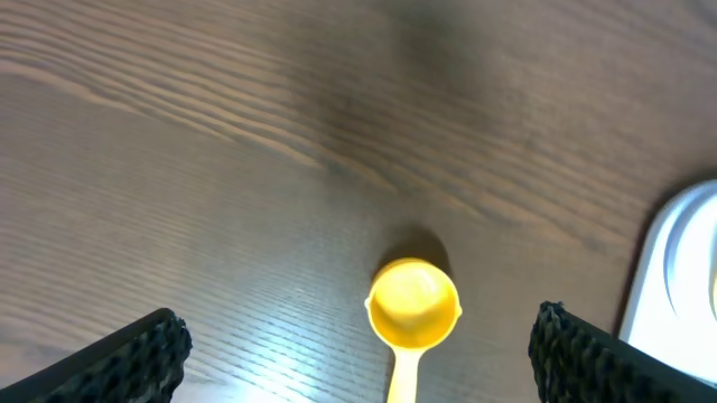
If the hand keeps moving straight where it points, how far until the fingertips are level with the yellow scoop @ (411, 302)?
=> 149 mm
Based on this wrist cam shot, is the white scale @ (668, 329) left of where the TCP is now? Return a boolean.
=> false
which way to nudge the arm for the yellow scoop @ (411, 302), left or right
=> right
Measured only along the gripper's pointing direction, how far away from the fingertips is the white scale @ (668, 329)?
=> 132 mm
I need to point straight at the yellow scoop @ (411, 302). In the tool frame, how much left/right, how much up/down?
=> 39 mm to the right, then 123 mm down
